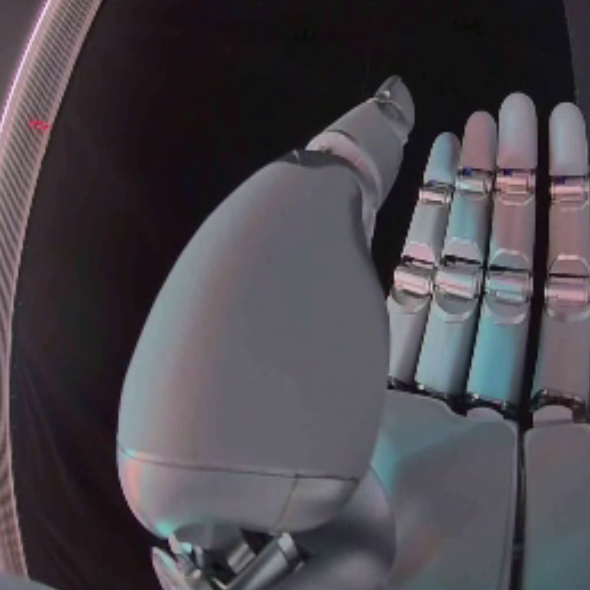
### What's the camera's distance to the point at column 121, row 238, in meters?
Roughly 0.904 m.

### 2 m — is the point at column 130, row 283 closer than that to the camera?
Yes

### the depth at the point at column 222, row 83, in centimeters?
Around 77.0 cm.

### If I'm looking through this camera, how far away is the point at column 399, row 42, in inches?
The depth is 23.6 in.

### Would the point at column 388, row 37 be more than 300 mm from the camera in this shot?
Yes

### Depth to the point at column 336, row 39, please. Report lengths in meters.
Maybe 0.654 m.

